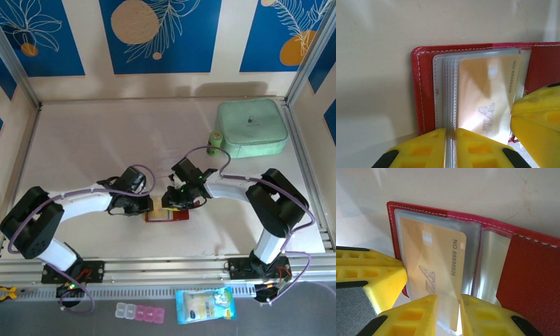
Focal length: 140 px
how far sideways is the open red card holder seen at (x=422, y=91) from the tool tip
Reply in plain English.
Compared with the fingertips, the open red card holder seen at (x=422, y=91) sits off to the side by 1.6cm left.

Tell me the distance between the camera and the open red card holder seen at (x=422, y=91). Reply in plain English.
The open red card holder seen at (x=422, y=91) appears at a camera distance of 7.9cm.

